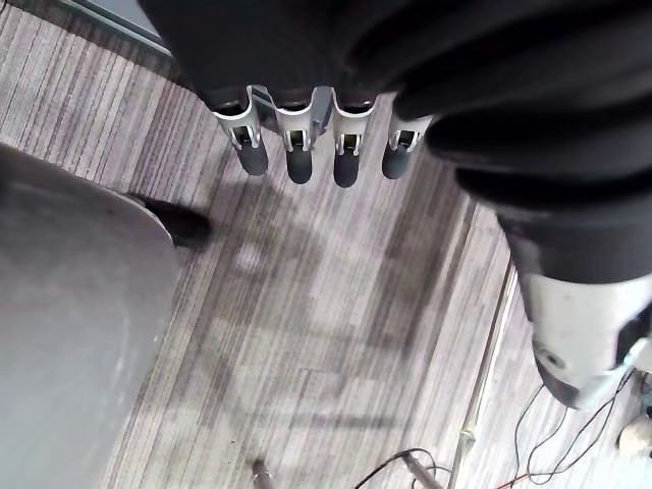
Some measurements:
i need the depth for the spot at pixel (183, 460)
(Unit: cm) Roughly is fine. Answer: Around 62 cm
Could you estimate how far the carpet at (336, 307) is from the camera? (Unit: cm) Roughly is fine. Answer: Around 72 cm
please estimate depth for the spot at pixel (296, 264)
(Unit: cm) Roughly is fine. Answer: Around 67 cm
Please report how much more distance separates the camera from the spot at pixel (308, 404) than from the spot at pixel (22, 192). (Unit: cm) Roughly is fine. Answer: Around 58 cm
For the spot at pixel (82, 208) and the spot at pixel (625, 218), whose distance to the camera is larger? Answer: The spot at pixel (82, 208)
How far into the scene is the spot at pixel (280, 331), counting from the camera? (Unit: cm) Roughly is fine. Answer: Around 67 cm
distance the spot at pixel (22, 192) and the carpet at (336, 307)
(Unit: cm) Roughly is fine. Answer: Around 62 cm
